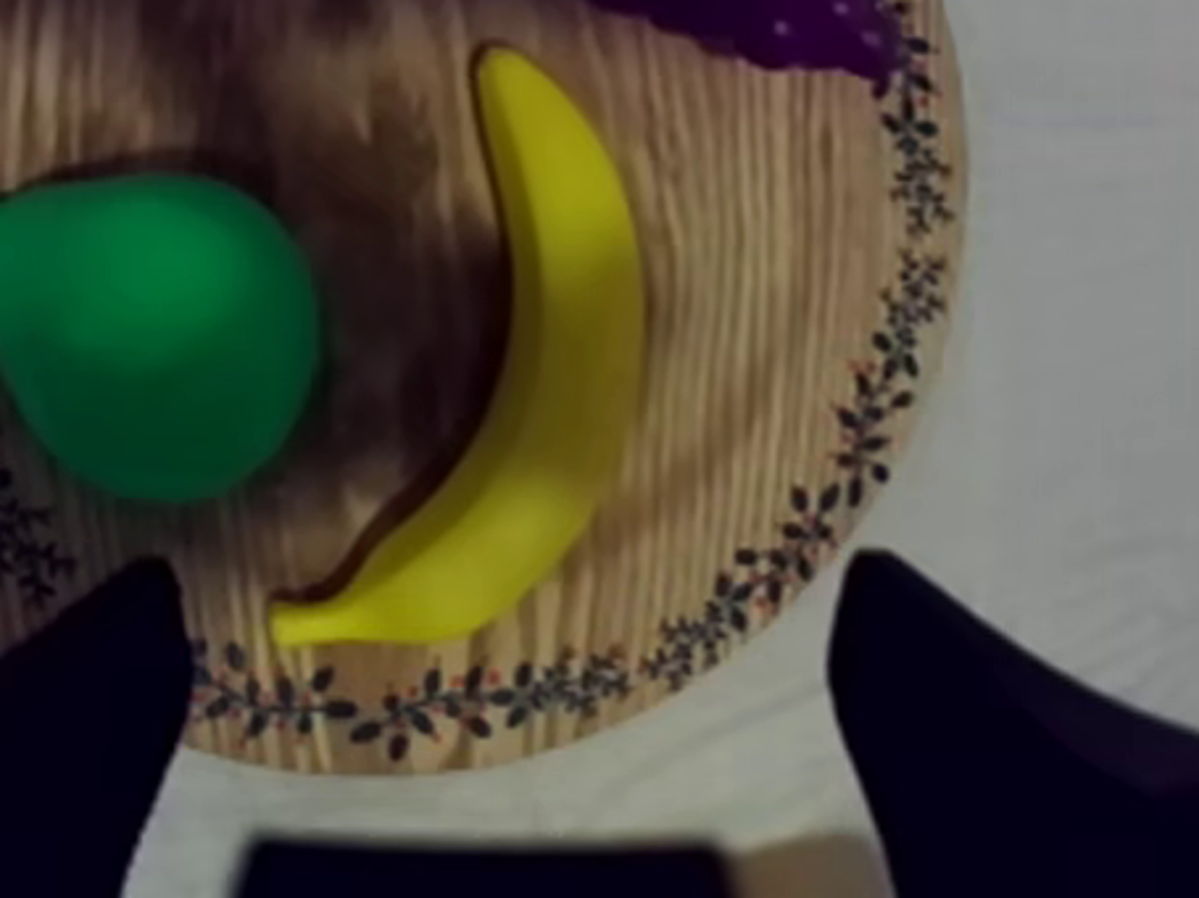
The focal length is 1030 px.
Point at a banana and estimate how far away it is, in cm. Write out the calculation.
Position in the image: (562, 356)
Endpoints: (406, 642), (597, 132)
Size in the image = √((597 − 406)² + (642 − 132)²) = 545 px
True size ≈ 12.3 cm
Distance from the camera = focal length × true size ÷ size in the image = 1030 × 12.3 ÷ 545 = 23.2 cm
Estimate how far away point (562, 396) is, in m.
0.220
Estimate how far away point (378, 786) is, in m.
0.265
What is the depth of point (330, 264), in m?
0.231
